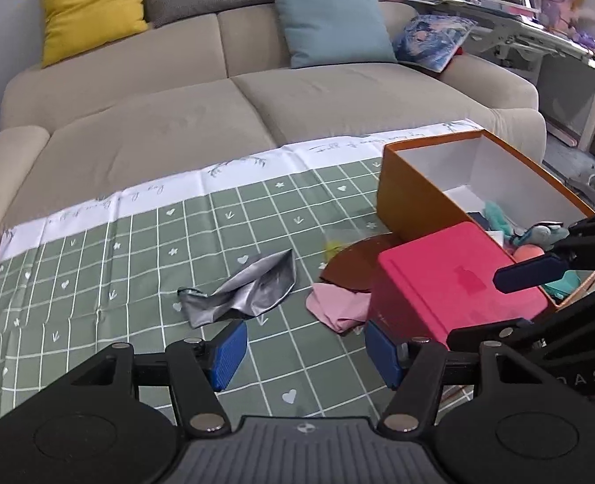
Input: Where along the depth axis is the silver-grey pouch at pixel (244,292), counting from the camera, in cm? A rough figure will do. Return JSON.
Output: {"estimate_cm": 35}
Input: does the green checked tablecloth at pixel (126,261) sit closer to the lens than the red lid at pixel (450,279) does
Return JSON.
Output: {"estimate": false}
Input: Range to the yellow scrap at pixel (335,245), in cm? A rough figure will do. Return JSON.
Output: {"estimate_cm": 43}
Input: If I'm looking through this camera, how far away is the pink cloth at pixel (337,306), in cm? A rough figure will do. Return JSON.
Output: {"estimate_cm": 36}
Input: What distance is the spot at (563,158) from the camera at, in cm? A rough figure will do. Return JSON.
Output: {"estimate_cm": 141}
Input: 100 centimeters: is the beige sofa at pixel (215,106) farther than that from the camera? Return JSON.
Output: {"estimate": false}
